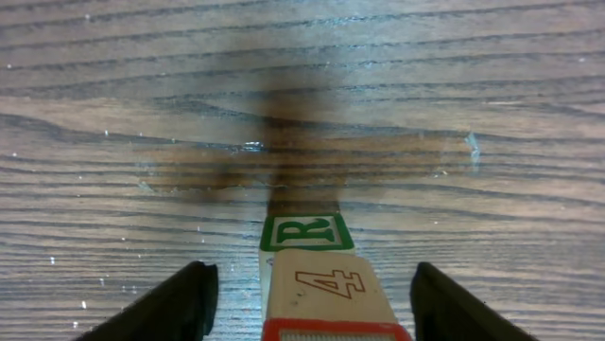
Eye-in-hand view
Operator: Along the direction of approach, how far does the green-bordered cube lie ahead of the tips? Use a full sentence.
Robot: Moving straight along its axis, the tool tip reaches the level of the green-bordered cube after 0.6 in.
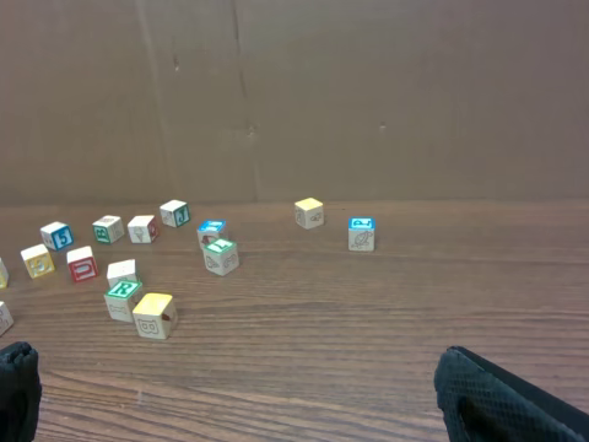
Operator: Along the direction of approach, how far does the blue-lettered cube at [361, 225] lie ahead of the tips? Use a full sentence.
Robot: Moving straight along its axis, the tool tip reaches the level of the blue-lettered cube at [361, 225] after 14.2 in.
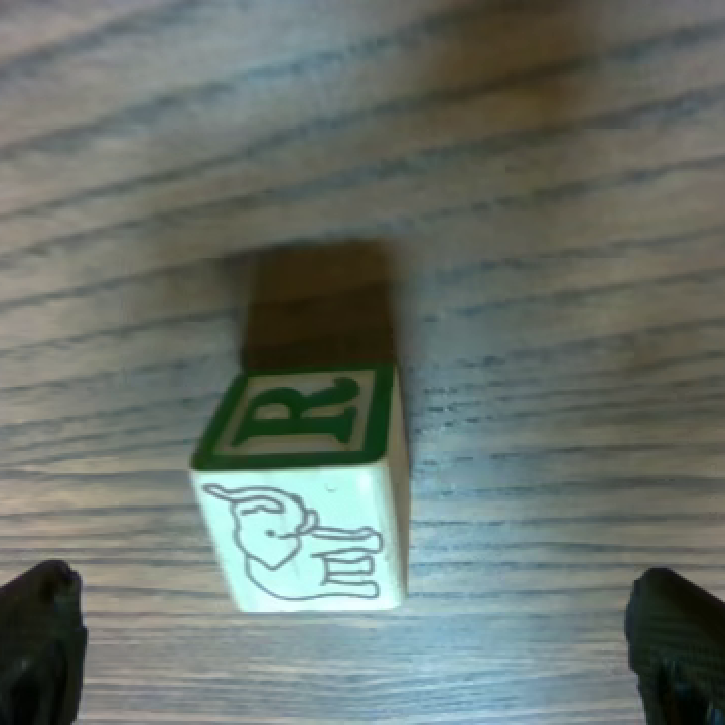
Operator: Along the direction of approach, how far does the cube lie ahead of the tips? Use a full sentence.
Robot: Moving straight along its axis, the tool tip reaches the level of the cube after 0.2 in.
